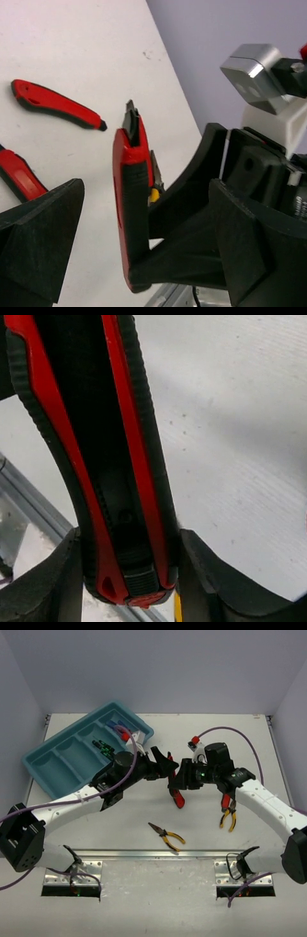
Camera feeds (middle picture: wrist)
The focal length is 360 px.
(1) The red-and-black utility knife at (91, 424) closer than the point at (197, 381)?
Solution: Yes.
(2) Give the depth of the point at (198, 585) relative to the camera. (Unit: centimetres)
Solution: Around 8.7 centimetres.
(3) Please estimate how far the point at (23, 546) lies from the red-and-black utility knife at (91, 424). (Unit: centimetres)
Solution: Around 43.9 centimetres.
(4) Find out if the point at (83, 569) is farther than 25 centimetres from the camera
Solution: No.
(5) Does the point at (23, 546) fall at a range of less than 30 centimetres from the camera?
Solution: No.
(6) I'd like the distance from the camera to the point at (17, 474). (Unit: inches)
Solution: Around 19.8 inches.
